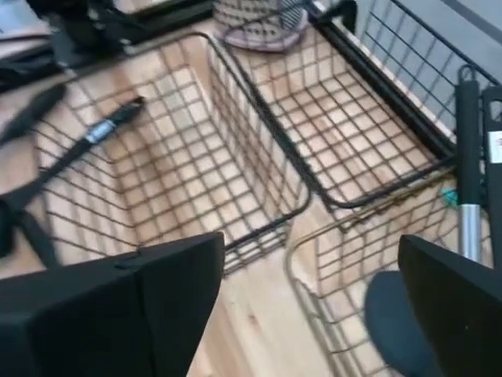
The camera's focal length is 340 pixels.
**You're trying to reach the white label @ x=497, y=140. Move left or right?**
right

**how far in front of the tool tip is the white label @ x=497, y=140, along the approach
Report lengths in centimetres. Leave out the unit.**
19.3

